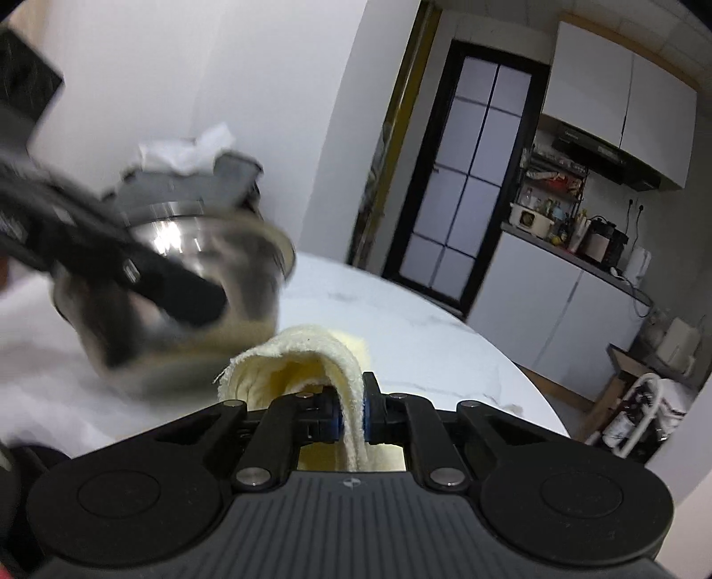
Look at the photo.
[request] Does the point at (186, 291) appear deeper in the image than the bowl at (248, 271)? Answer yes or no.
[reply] No.
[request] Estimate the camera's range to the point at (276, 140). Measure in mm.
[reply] 651 millimetres.
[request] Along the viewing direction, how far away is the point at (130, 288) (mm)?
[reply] 103 millimetres.
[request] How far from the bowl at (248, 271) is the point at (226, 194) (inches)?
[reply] 21 inches.
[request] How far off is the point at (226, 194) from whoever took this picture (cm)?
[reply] 59 centimetres.
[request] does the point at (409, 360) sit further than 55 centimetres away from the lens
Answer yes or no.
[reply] No.
